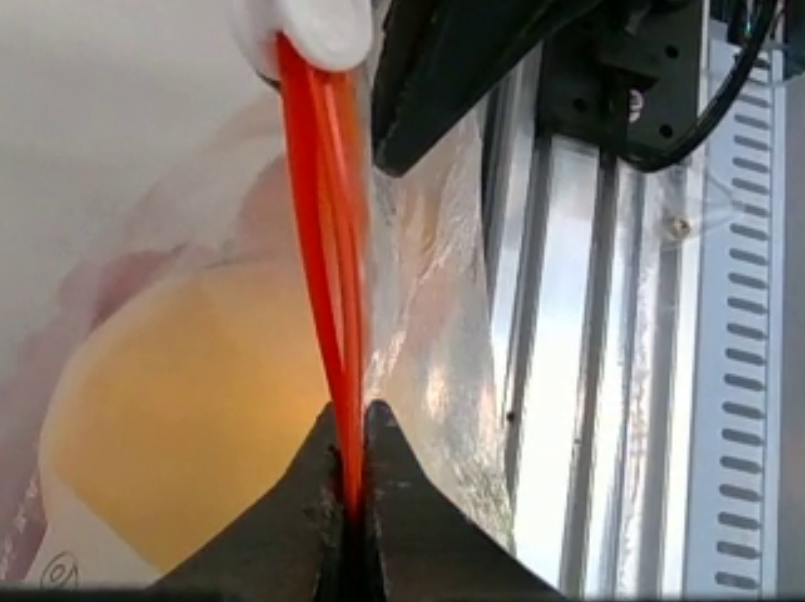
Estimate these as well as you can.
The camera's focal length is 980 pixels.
distance from fingertips to the red-orange zipper located at (327, 199): 4.4 cm
